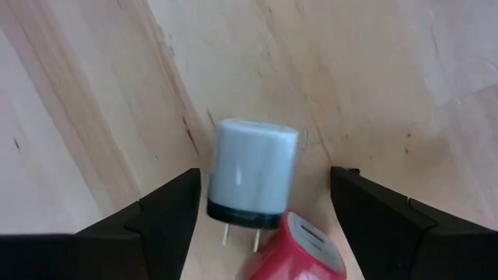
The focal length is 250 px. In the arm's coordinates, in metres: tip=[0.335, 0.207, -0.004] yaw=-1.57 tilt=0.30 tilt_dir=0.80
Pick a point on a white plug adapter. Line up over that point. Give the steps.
White plug adapter: at (252, 183)
Spot straight below the gripper: (272, 180)
Offset right in the image: about -0.005 m
Offset up in the image: about 0.005 m
Image right, in the arm's axes = (cos(yaw), sin(yaw)) = (cos(-1.57), sin(-1.57)) = (0.001, -1.000)
Image up, in the arm's axes = (-sin(yaw), cos(yaw)) = (1.000, 0.001)
Move = offset right * image right + offset up * image up = -0.005 * (0.001, -1.000) + 0.005 * (1.000, 0.001) = (0.005, 0.005) m
Target = tip + move = (0.335, 0.207) + (0.005, 0.005) = (0.340, 0.212) m
Length of the move = sqrt(0.005^2 + 0.005^2) = 0.007 m
Lined up before the move (within 0.02 m)? 0.007 < 0.02, so yes
